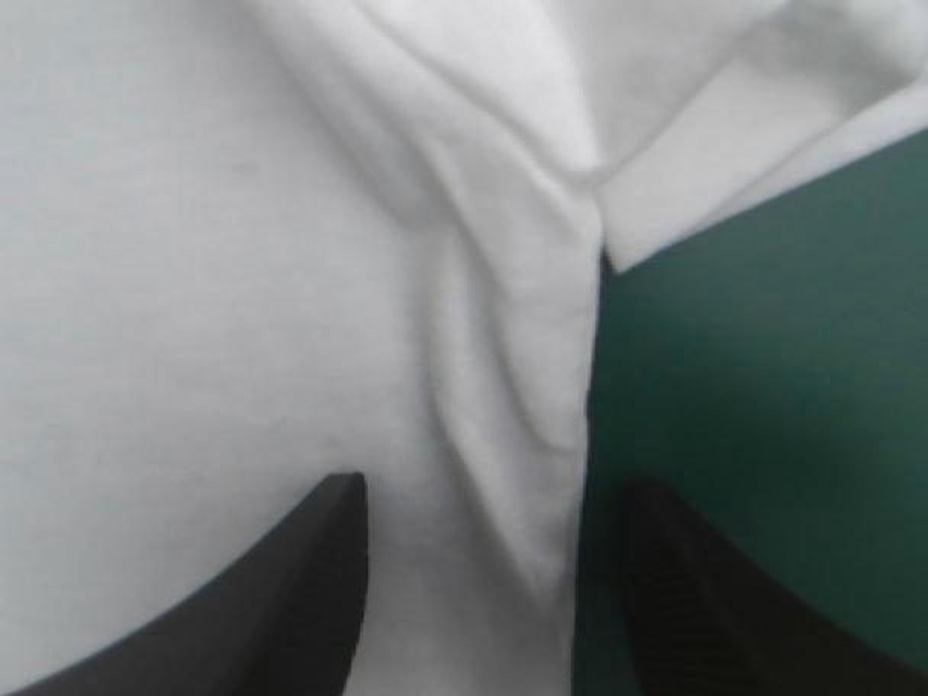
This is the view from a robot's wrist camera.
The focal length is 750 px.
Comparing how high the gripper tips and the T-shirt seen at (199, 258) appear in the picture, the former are lower.
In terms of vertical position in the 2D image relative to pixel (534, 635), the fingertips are further up.
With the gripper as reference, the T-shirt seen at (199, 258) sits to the left.
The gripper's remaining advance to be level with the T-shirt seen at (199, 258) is 1 centimetre.
